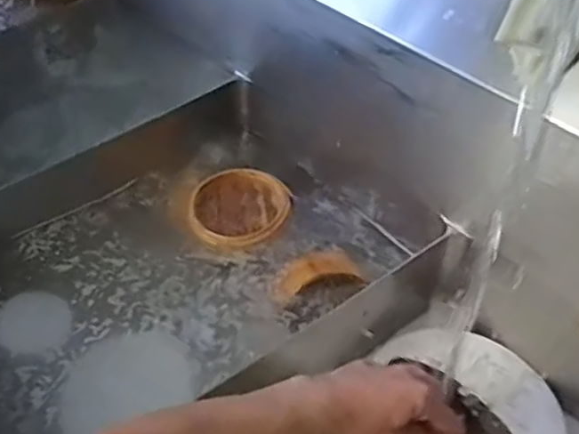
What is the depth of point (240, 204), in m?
0.941
